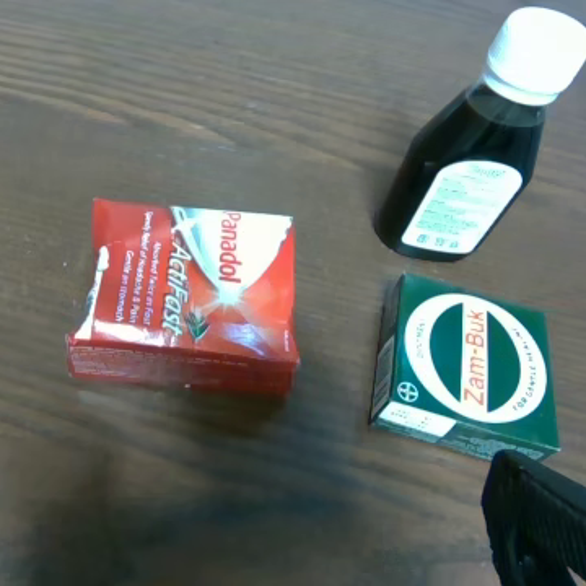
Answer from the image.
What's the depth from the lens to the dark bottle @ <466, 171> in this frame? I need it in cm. about 21.4 centimeters
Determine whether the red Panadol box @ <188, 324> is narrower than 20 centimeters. yes
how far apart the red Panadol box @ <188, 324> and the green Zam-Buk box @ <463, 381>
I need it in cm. about 10.5 centimeters
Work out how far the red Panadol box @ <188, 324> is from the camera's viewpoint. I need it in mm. about 192 millimeters
